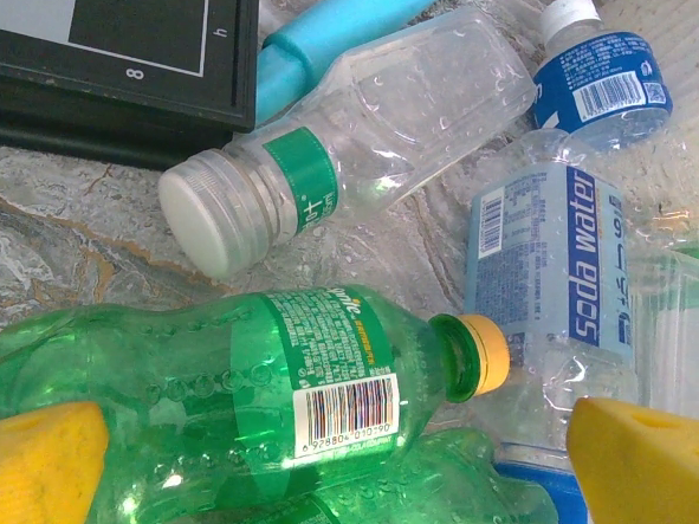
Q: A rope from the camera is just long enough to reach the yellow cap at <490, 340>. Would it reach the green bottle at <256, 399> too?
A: yes
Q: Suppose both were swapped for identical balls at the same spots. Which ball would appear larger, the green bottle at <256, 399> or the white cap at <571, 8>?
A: the green bottle
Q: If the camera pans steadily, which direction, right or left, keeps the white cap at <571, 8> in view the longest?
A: right
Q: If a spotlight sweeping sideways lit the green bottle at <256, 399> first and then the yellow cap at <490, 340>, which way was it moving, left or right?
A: right
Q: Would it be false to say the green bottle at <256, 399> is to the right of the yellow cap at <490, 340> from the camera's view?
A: yes
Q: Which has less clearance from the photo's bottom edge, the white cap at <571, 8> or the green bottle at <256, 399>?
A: the green bottle
